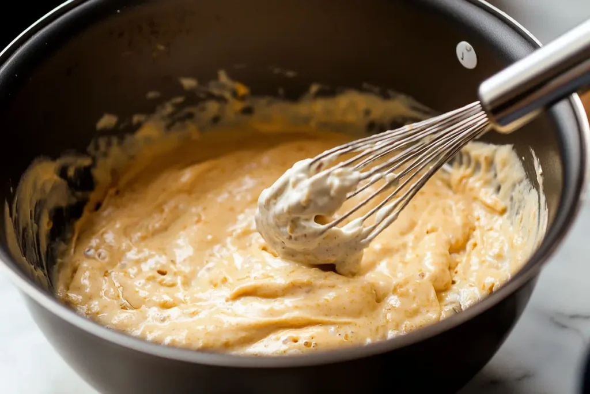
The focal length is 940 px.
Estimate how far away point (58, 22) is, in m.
0.402
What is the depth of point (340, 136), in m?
0.499
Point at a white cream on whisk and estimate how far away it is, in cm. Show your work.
Position in the image: (306, 214)
Endpoints: (281, 175), (354, 273)
Span in pixels = √((354 − 281)² + (273 − 175)²) = 122 px
True span ≈ 5.0 cm
Distance from the camera = focal length × true span / span in pixels = 940 × 5.0 / 122 = 38.5 cm
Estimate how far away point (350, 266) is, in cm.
40.1
